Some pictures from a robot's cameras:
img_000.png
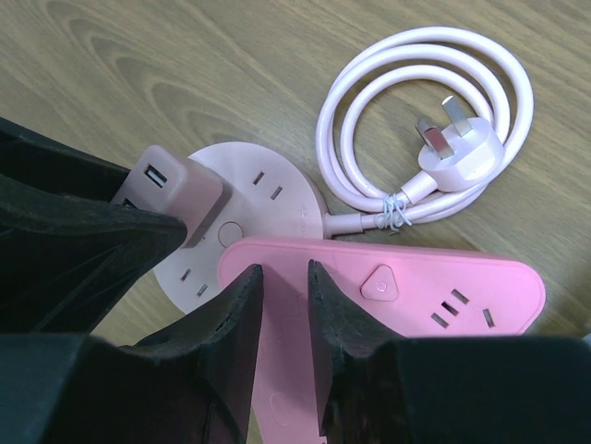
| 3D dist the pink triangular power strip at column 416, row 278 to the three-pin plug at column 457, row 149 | 6.8 cm |
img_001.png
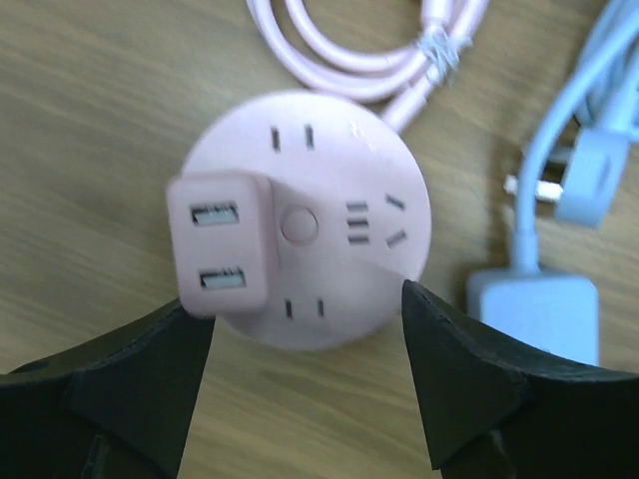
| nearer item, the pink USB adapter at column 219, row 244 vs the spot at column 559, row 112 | the pink USB adapter at column 219, row 244 |
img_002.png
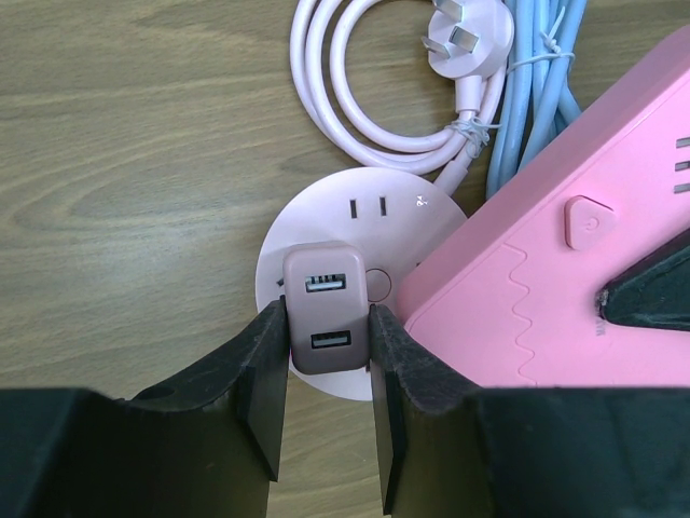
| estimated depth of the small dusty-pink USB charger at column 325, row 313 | 14.1 cm |
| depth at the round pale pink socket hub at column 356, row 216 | 18.8 cm |
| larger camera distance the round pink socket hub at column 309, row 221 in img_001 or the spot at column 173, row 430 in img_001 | the round pink socket hub at column 309, row 221 in img_001 |
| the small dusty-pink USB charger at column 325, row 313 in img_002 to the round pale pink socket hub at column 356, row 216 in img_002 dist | 6.1 cm |
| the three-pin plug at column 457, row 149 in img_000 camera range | 17.0 cm |
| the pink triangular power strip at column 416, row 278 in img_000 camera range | 14.4 cm |
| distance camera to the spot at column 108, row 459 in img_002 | 4.1 cm |
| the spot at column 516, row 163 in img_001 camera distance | 16.9 cm |
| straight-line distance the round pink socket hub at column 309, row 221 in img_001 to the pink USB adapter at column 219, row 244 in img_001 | 4.9 cm |
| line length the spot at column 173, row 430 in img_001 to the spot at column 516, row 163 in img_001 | 16.4 cm |
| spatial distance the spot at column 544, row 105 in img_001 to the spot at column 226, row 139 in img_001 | 13.2 cm |
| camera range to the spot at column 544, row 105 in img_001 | 16.5 cm |
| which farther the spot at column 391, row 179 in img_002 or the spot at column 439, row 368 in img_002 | the spot at column 391, row 179 in img_002 |
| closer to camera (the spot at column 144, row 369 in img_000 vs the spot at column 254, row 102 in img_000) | the spot at column 144, row 369 in img_000 |
